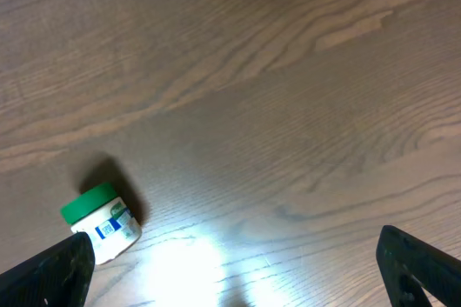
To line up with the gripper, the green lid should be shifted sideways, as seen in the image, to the right.
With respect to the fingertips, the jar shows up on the left side of the frame.
